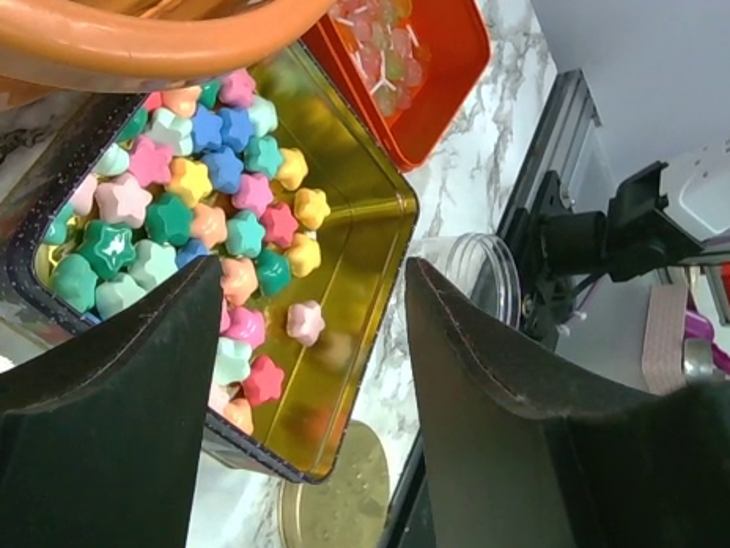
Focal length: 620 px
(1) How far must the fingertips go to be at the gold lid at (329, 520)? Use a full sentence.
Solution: The straight-line distance between the gripper tips and the gold lid at (329, 520) is 23.9 cm.
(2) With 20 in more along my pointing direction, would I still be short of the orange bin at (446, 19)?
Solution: No.
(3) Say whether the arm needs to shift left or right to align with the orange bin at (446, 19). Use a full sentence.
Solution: The orange bin at (446, 19) is positioned to the gripper's right.
